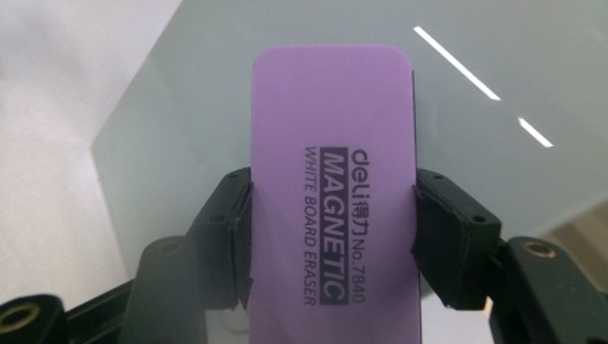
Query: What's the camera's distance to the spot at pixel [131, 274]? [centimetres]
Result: 21.1 centimetres
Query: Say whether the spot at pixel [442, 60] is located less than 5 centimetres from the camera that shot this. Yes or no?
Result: no
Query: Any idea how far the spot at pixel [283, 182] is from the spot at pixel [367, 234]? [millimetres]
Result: 25 millimetres
